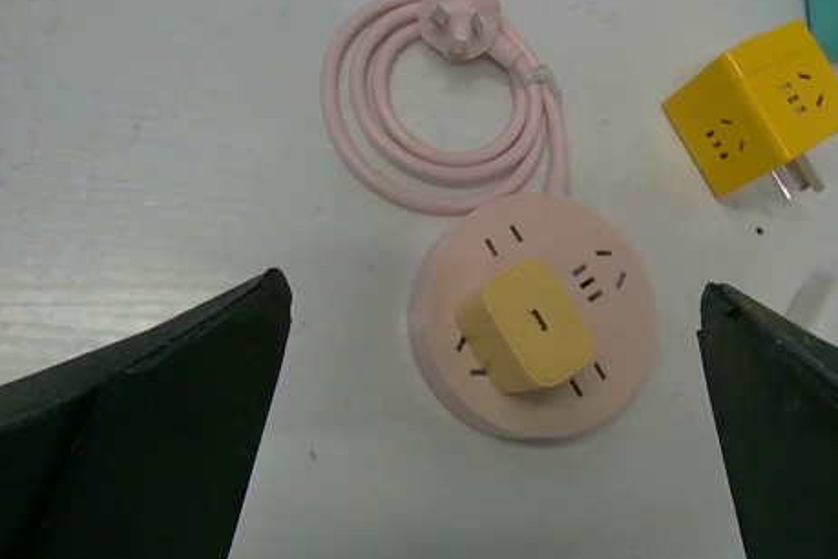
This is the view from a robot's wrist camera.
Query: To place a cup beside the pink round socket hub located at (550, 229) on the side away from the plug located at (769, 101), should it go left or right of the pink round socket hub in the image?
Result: Left.
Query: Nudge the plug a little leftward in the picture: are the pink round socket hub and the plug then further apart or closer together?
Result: Closer together.
